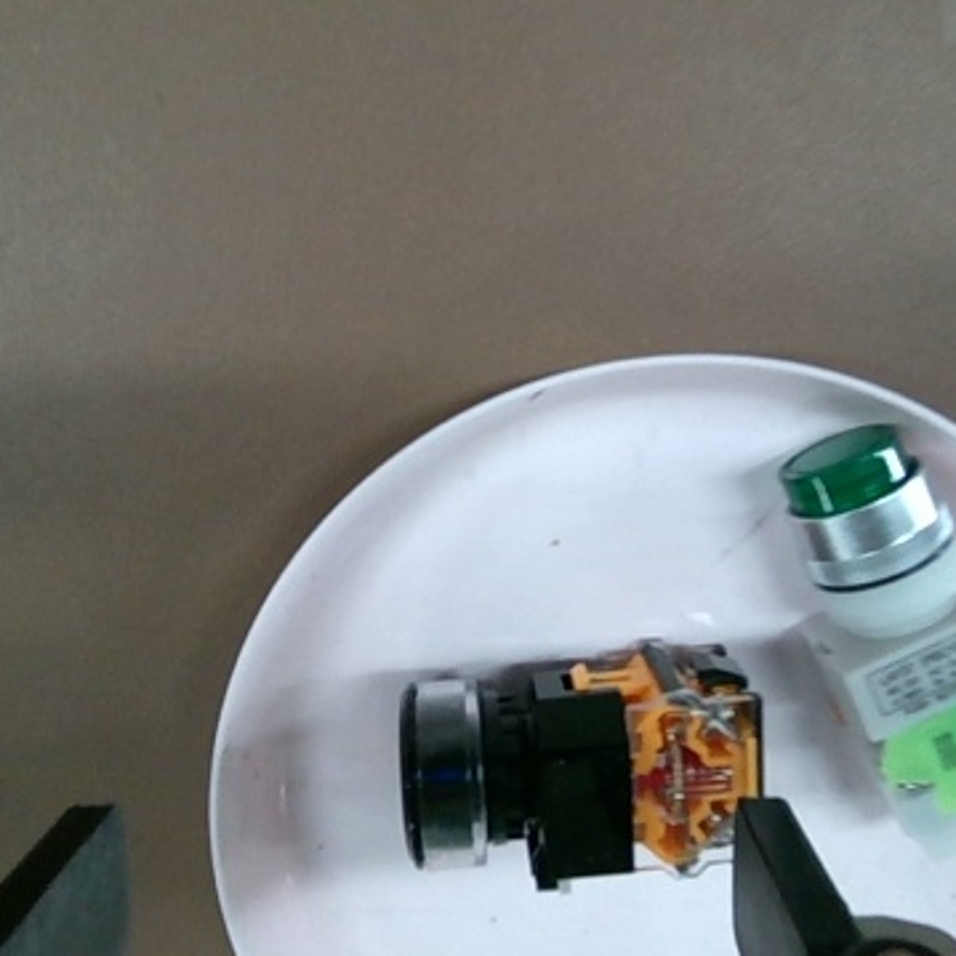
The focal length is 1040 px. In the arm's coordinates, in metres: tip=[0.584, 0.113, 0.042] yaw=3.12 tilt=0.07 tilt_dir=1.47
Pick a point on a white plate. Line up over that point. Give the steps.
White plate: pixel (595, 509)
Spot straight below the gripper: (444, 757)
Gap right in the picture ≈ 0.029 m
Gap up in the picture ≈ 0.039 m
Picture right, in the arm's axes = (cos(yaw), sin(yaw)) = (cos(3.12), sin(3.12)) = (-1.000, 0.022)
Picture up, in the arm's axes = (-sin(yaw), cos(yaw)) = (-0.022, -1.000)
Move = gap right · picture right + gap up · picture up = 0.029 · (-1.000, 0.022) + 0.039 · (-0.022, -1.000) = (-0.030, -0.038) m
New position = tip + move = (0.584, 0.113) + (-0.030, -0.038) = (0.554, 0.075) m
Distance to move = √((-0.030)² + (-0.038)²) = 0.048 m
Lined up already (within 0.02 m)? 0.048 ≥ 0.02, so no
